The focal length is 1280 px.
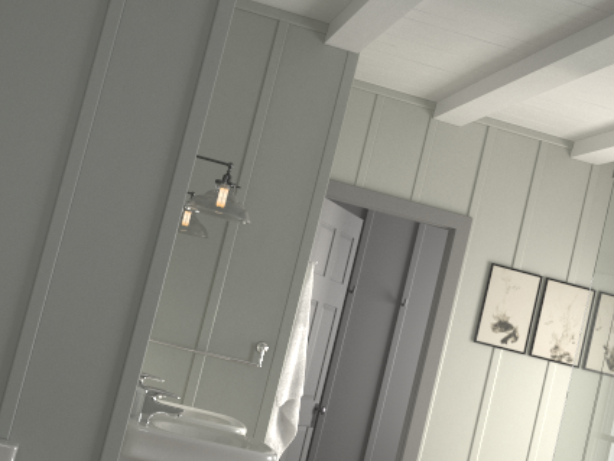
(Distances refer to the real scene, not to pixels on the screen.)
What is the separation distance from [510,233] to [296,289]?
178cm

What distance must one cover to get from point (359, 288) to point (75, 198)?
4499 mm

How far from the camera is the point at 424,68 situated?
21.3 feet

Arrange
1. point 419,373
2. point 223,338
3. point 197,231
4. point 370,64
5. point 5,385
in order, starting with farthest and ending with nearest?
point 419,373 → point 370,64 → point 223,338 → point 197,231 → point 5,385

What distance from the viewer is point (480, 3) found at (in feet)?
16.8

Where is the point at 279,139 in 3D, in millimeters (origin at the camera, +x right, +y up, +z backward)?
(-127, 429, -6014)

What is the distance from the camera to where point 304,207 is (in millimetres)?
6022

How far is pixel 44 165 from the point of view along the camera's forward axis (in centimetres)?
408

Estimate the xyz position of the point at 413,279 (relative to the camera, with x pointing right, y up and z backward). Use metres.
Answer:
(0.71, -0.33, -8.51)

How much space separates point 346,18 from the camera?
18.4 feet

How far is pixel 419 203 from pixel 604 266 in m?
1.85

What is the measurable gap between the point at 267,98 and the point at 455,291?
6.00ft

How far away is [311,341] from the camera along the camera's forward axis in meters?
7.43

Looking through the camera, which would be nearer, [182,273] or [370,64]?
[182,273]

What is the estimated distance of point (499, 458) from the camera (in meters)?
7.20

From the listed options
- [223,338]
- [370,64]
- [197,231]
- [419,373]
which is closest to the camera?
[197,231]

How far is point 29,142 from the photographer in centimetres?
408

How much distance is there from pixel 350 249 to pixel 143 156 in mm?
3745

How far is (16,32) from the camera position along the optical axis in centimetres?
408

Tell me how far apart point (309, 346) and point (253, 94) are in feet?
6.39

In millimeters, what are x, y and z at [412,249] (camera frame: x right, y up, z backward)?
(706, -125, -8517)

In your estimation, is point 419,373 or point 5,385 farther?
point 419,373
